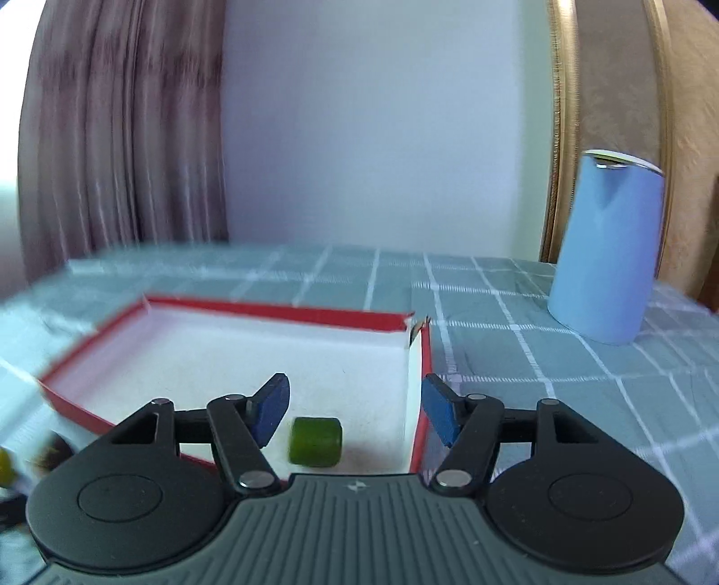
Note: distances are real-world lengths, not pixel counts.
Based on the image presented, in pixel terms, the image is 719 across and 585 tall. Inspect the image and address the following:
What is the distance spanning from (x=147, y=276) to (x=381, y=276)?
383mm

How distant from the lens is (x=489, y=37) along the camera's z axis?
0.733 meters

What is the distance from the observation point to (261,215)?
1257 millimetres

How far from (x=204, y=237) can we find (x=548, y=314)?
50.32 inches

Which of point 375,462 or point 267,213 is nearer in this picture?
point 375,462

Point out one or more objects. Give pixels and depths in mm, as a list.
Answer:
- pale blue kettle [606,252]: 310 mm
- green cucumber chunk [315,441]: 154 mm

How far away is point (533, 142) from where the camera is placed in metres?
0.813

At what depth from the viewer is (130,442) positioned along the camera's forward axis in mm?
68

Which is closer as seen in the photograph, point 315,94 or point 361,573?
point 361,573

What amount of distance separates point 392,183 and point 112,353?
3.099 ft

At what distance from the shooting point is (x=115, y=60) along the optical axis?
613 mm

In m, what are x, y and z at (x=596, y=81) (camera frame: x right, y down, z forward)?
(0.654, -0.592, 0.586)

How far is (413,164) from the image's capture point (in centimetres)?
98.8

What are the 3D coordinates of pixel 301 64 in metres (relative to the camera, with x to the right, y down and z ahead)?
(-0.191, -0.834, 0.970)

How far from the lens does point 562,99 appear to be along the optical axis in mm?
643

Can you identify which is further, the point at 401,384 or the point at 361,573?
the point at 401,384

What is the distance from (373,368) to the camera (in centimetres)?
28.6

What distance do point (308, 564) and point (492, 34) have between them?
1.173 m
